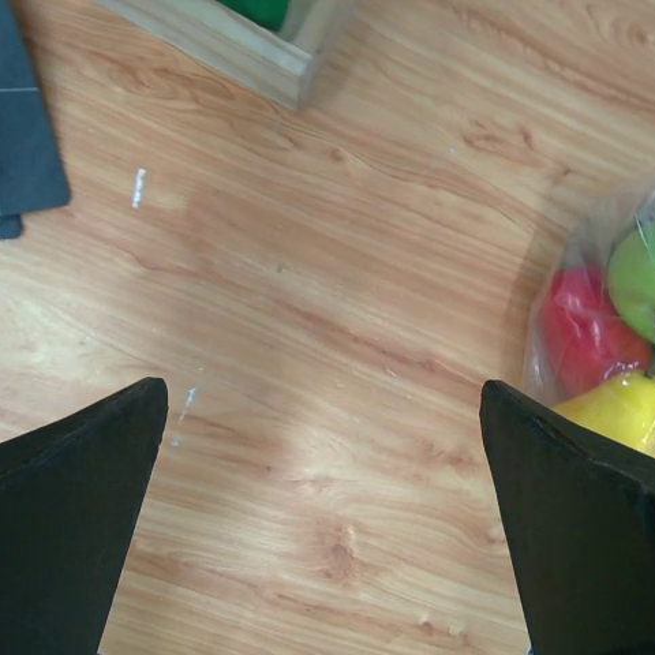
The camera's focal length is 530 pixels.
### With x right, y down, z forward as the camera axes, give the position of the yellow pear relative to the gripper's fingertips in cm.
16.4, 2.9, 15.0

